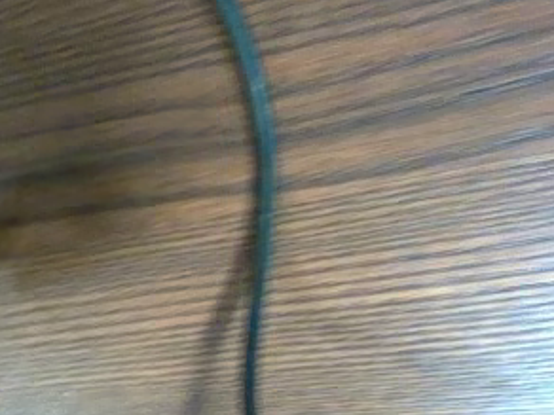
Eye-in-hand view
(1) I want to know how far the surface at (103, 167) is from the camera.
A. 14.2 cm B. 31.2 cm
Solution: A
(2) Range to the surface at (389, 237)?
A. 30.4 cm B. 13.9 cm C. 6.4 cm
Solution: B
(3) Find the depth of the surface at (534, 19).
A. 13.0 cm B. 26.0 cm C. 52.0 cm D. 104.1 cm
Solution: A
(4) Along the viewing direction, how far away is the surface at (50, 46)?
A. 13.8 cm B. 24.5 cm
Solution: A
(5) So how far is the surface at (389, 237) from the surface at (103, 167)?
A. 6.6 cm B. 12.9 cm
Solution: A
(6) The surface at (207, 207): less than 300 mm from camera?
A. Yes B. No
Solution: A
